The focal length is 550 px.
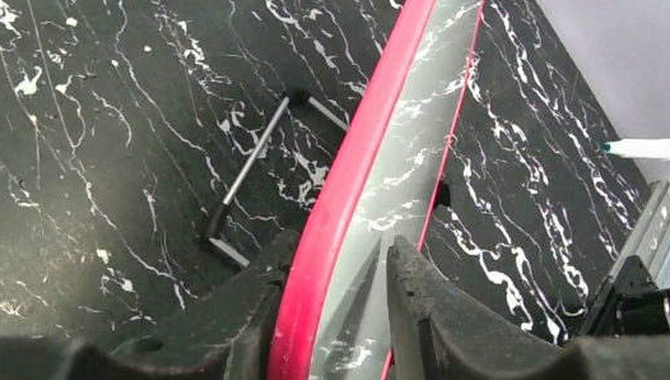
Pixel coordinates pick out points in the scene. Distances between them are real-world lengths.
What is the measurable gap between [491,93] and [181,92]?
0.356 metres

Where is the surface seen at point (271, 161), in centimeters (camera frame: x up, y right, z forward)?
(2.1, -4.6, 40.6)

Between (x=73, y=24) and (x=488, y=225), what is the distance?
0.385 metres

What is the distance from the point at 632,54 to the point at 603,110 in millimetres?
82

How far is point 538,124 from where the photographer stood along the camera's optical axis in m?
0.636

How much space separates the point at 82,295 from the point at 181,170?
9.9cm

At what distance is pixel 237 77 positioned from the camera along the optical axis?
1.354 feet

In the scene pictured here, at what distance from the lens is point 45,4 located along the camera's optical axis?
0.347 meters

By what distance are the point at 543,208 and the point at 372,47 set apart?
0.255m

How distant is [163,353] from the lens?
2.75 inches

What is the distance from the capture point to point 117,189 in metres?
0.336

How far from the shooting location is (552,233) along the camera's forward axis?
580 millimetres

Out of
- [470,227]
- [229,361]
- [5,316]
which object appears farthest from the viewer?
[470,227]

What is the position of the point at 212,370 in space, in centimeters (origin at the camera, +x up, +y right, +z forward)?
(-2.0, -1.3, 6.1)

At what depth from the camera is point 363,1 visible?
20.63 inches

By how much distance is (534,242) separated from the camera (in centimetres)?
55.8

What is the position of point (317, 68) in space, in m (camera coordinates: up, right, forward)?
(0.102, -0.014, 0.462)

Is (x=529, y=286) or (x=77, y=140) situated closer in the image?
(x=77, y=140)

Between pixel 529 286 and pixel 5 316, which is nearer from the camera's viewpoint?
pixel 5 316

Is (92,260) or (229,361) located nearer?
(229,361)

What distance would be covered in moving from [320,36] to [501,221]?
249 mm

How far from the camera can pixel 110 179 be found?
335mm

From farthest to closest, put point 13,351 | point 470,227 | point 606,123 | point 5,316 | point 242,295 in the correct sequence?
1. point 606,123
2. point 470,227
3. point 5,316
4. point 242,295
5. point 13,351
